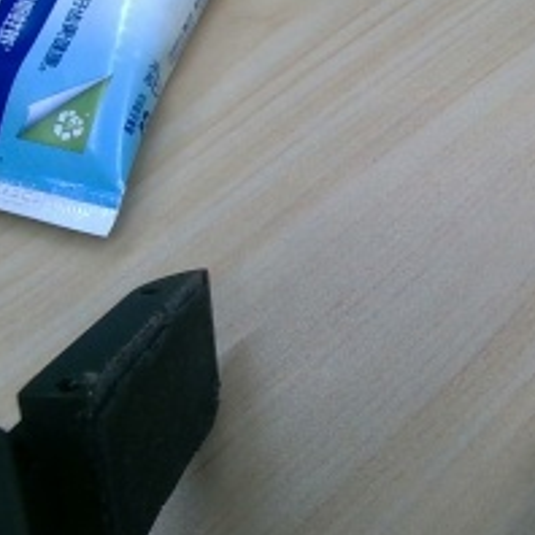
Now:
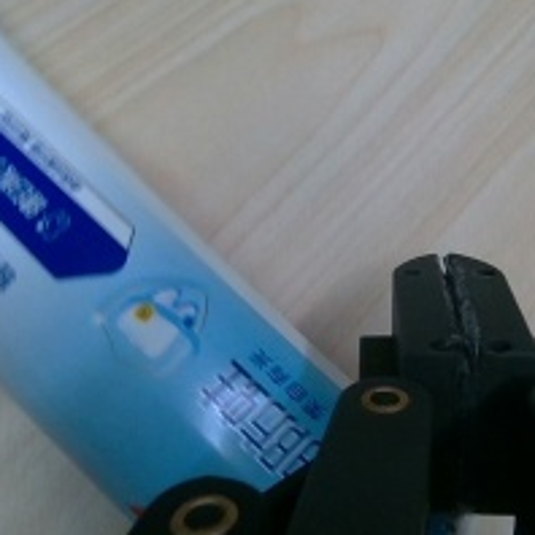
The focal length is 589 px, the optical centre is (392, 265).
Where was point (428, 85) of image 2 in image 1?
out of view
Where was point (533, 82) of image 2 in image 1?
out of view
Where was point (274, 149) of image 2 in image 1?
out of view
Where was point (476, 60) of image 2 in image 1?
out of view
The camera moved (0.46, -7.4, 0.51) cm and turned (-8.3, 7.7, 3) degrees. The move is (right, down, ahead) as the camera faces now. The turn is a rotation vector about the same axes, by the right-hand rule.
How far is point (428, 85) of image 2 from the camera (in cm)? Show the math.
Match in image 1: out of view, so can't triangulate
Estimated depth: about 15.1 cm
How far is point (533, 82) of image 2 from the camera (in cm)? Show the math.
Match in image 1: out of view, so can't triangulate
Estimated depth: about 15.5 cm
